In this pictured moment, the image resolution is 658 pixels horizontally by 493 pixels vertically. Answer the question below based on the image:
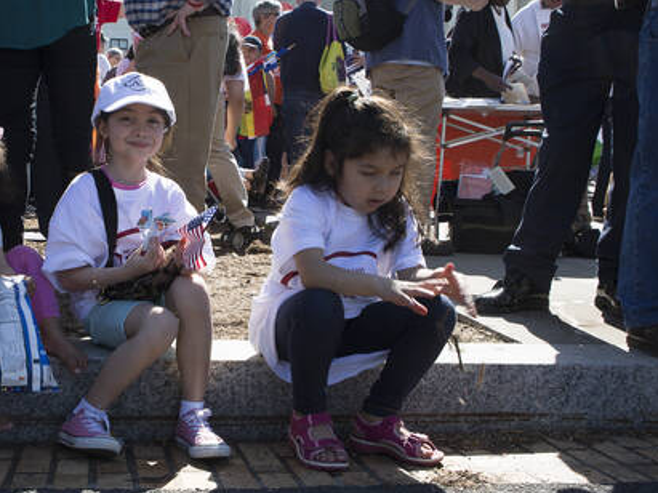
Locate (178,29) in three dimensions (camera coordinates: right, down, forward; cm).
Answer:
(-67, -97, 434)

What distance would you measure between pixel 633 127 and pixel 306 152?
160 centimetres

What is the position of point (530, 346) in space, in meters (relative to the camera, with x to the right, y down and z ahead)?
(0.67, 0.33, 3.37)

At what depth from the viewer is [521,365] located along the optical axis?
3.13m

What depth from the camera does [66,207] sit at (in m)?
2.88

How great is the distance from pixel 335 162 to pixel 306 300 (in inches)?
18.7

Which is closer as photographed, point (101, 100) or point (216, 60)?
point (101, 100)

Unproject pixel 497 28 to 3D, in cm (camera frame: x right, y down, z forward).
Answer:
(124, -162, 732)

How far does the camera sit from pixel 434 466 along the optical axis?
2.77 meters

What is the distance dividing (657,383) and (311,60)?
19.2 feet

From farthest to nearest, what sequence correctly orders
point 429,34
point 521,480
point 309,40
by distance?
point 309,40
point 429,34
point 521,480

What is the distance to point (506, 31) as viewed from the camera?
24.5 ft

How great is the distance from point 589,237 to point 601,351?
3037 millimetres

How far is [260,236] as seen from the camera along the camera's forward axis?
19.8 ft

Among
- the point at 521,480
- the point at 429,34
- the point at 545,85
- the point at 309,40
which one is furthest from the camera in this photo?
the point at 309,40

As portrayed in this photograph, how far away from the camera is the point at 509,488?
102 inches

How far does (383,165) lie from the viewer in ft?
9.46

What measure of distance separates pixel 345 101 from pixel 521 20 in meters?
5.16

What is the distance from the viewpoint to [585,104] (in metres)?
3.89

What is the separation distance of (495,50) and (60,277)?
5.18 meters

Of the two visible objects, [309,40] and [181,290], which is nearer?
[181,290]

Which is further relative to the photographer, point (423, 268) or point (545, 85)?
point (545, 85)

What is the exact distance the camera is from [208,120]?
4425mm
